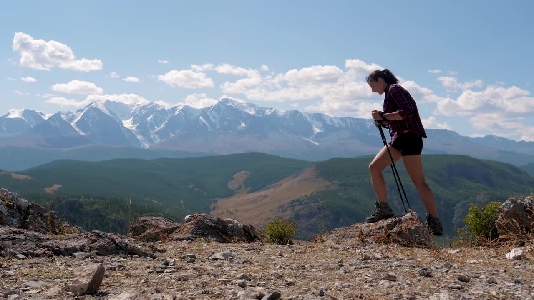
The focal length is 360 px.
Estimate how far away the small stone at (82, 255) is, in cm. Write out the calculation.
Edges: (72, 255), (90, 255)
Physical size: about 31.9 cm
Size in the image = 90 - 72 = 18 px
Depth = focal length * physical size / size in the image = 360 * 31.9 / 18 = 638.0 cm
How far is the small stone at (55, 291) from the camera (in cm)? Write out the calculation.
Edges: (45, 293), (63, 293)
Physical size: about 20.8 cm
Size in the image = 63 - 45 = 18 px
Depth = focal length * physical size / size in the image = 360 * 20.8 / 18 = 416.0 cm
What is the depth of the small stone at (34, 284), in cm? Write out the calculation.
Edges: (23, 284), (46, 284)
Physical size: about 28.8 cm
Size in the image = 46 - 23 = 23 px
Depth = focal length * physical size / size in the image = 360 * 28.8 / 23 = 450.8 cm
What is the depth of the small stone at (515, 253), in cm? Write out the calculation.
Edges: (505, 255), (524, 252)
Physical size: about 30.9 cm
Size in the image = sqrt((524 - 505)^2 + (255 - 252)^2) = 19 px
Depth = focal length * physical size / size in the image = 360 * 30.9 / 19 = 585.5 cm
